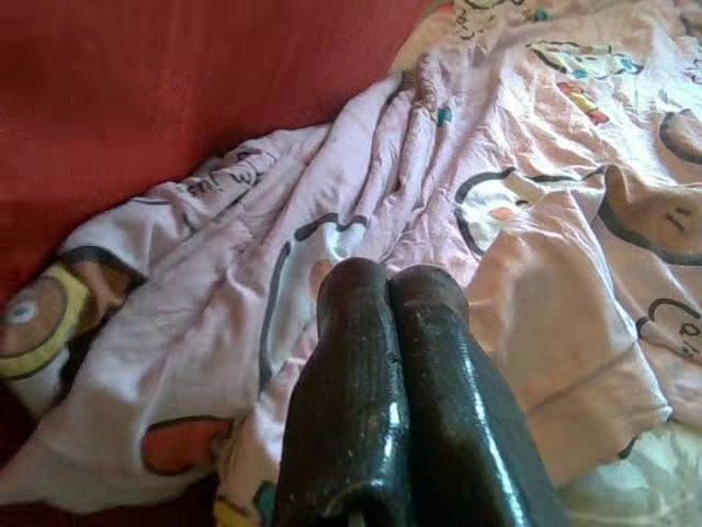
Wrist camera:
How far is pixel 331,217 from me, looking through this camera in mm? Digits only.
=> 353
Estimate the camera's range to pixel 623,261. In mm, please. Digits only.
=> 336
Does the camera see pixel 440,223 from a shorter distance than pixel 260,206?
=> no
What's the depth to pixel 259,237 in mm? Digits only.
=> 324
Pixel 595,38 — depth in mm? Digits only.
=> 868
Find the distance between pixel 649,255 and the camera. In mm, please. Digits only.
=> 335
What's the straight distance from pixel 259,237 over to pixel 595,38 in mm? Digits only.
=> 885
